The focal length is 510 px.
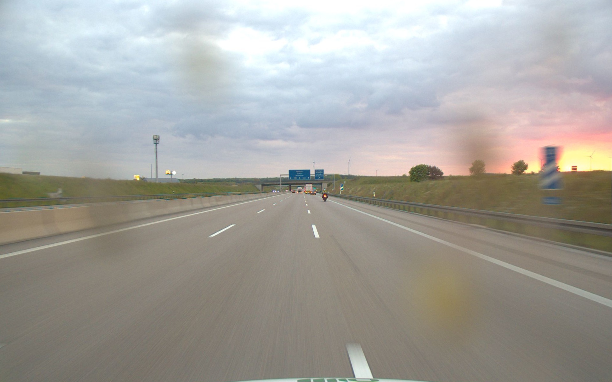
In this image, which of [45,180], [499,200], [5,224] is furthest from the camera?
[45,180]

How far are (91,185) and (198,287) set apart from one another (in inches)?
3051

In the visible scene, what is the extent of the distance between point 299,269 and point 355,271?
1.09 m

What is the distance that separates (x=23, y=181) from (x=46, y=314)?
6179 cm

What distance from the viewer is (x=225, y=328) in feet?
18.8

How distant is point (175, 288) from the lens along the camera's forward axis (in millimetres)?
8036

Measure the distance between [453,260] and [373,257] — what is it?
5.85ft

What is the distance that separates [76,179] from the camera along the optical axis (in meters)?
78.3

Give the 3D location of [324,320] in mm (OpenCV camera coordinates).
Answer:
(164, 1509, 6131)

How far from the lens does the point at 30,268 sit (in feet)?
32.5

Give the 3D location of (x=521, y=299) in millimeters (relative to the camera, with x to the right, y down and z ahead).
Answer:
(3029, 1529, 7416)

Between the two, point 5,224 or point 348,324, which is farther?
point 5,224

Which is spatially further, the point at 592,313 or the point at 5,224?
the point at 5,224

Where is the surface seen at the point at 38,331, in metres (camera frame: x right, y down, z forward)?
(-2.92, 1.47, 5.51)

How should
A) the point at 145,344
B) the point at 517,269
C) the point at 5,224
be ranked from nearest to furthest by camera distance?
the point at 145,344 → the point at 517,269 → the point at 5,224

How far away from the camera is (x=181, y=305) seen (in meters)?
6.85

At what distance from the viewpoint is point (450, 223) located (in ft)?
82.8

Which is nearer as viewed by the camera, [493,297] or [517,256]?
[493,297]

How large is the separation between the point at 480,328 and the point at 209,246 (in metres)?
9.36

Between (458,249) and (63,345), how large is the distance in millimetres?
11054

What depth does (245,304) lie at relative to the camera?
22.8 feet

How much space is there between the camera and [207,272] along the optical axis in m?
9.59

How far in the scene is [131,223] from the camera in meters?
22.3
